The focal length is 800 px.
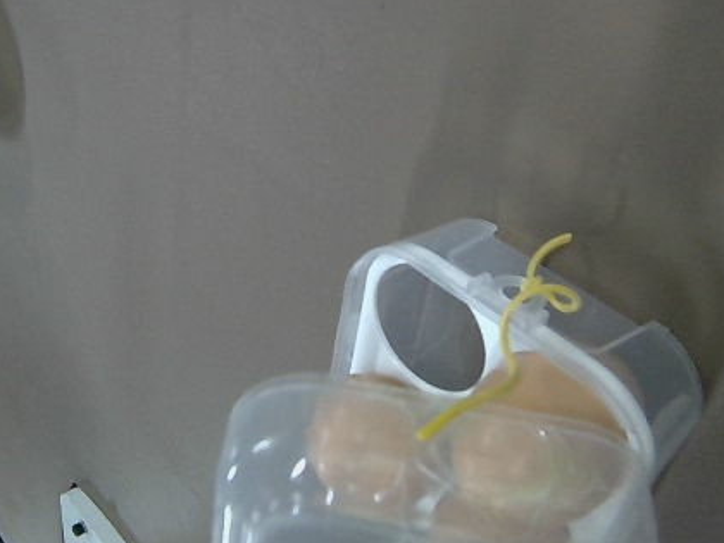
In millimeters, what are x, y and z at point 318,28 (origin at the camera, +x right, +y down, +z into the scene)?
(-15, -85, 276)

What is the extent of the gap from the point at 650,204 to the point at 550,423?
0.064 metres

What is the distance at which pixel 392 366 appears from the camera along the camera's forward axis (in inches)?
10.21

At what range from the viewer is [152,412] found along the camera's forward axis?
49.5 centimetres

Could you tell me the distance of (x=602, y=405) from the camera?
0.201 m

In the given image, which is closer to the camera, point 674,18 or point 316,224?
point 674,18

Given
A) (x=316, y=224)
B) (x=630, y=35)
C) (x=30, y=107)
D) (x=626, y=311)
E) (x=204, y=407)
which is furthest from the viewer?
(x=30, y=107)

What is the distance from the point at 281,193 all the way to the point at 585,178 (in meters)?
0.140

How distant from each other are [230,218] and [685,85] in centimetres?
21.6

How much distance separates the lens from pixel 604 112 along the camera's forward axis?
210 mm

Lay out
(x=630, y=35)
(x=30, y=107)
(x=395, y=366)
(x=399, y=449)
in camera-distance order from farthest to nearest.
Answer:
(x=30, y=107), (x=395, y=366), (x=630, y=35), (x=399, y=449)

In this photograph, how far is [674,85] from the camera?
0.638 feet

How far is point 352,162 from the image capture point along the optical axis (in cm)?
28.7

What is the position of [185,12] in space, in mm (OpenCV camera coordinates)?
(-75, -109, 330)

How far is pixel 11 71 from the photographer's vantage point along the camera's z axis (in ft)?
1.580

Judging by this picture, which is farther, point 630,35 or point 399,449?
point 630,35

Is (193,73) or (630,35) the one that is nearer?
(630,35)

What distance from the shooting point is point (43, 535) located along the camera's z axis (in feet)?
2.614

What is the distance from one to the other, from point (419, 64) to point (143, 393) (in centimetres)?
32.2

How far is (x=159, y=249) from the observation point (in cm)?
41.6

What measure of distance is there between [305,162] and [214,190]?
70 millimetres

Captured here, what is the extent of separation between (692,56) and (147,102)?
26.2 cm

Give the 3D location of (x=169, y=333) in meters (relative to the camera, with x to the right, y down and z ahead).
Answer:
(-0.107, 0.034, 0.440)
